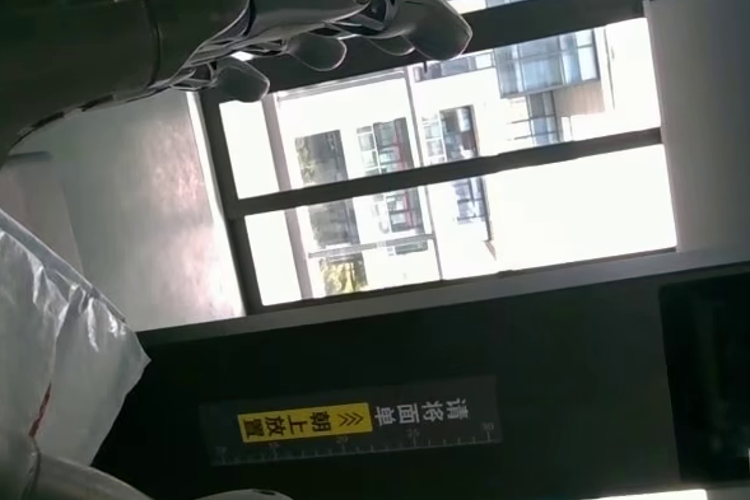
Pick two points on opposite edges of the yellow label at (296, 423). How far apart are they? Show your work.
Actual size ≈ 8.1 cm
Endpoints: (239, 429), (371, 417)
Size in the image = √((371 - 239)² + (429 - 417)²) = 133 px
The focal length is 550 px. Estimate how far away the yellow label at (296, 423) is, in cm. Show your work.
Distance from the camera = focal length · actual size / size in the image = 550 · 8.1 / 133 = 33.5 cm
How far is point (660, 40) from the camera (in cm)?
193.8
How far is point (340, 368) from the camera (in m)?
0.32
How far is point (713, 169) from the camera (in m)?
1.94
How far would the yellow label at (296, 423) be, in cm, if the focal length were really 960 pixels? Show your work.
Distance from the camera = focal length · actual size / size in the image = 960 · 8.1 / 133 = 58.5 cm
